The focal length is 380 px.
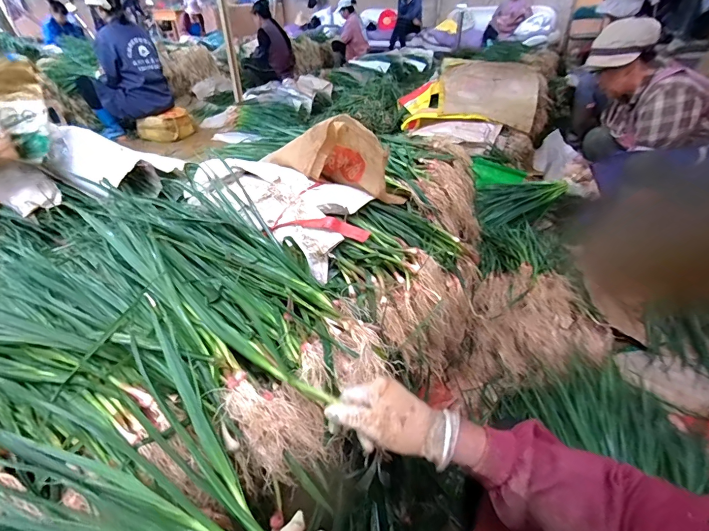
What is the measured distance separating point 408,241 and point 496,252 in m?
0.58

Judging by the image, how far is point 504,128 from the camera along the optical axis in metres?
2.04

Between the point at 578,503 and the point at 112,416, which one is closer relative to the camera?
the point at 578,503

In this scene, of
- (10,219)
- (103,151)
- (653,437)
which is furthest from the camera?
(103,151)

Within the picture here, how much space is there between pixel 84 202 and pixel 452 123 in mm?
1840

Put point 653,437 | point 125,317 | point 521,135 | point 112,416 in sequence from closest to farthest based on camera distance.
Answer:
point 112,416 → point 125,317 → point 653,437 → point 521,135

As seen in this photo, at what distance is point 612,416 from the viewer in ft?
2.60

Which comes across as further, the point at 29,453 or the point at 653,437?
the point at 653,437

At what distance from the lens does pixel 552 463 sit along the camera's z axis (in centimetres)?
36.9

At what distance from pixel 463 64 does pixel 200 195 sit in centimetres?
207.5

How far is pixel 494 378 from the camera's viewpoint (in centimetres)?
101.8

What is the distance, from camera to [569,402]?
2.828ft

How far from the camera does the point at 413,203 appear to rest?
89.3 cm

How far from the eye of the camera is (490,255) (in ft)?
4.03

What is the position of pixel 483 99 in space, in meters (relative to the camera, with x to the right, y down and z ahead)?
(0.726, -0.940, 2.130)

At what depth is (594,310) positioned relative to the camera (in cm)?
109.1

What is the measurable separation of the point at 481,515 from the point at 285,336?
0.36 metres

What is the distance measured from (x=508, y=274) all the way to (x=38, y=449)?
1079 millimetres

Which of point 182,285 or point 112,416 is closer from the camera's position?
point 112,416

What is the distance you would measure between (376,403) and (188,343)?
0.926ft

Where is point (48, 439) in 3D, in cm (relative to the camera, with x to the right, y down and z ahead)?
(-33.3, 18.9, 41.1)

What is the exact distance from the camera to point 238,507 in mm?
353

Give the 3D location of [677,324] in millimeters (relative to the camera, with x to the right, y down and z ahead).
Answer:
(1068, 195, 1250)
